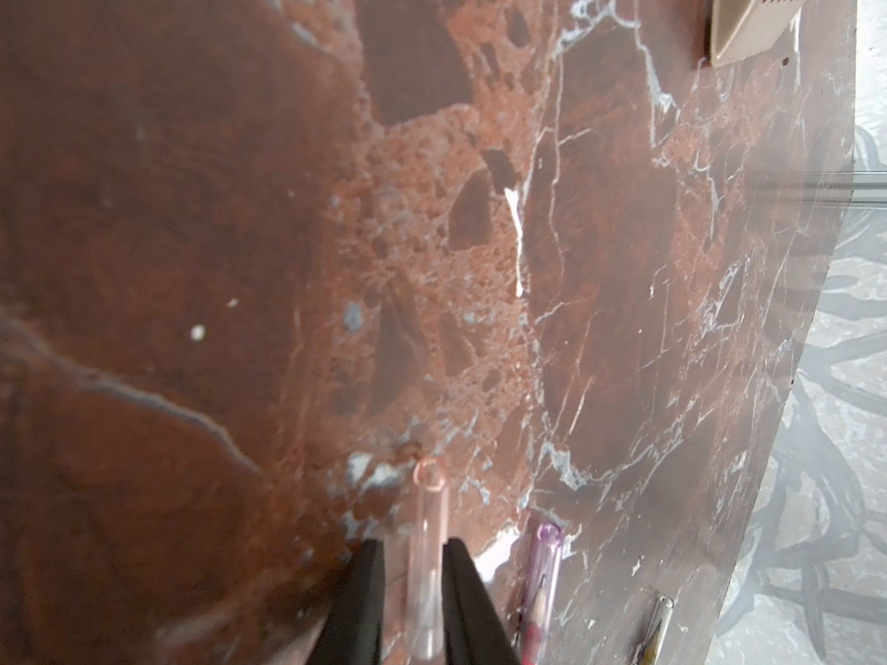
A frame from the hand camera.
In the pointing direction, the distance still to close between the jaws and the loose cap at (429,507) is 10 mm.
